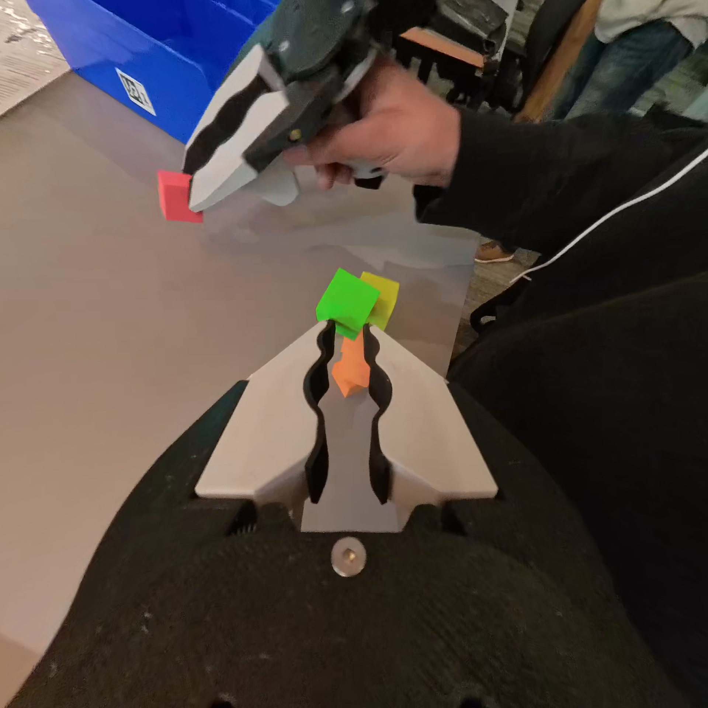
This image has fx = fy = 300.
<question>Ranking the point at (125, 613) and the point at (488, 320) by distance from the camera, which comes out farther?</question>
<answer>point at (488, 320)</answer>
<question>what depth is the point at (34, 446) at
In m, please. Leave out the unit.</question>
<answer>0.206</answer>
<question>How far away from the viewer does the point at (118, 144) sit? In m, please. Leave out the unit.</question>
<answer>0.334</answer>
